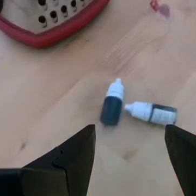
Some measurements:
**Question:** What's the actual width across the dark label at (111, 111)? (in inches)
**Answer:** 0.7 in.

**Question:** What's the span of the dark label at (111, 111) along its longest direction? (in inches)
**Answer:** 1.1 in.

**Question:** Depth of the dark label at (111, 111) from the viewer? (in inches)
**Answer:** 6.5 in.

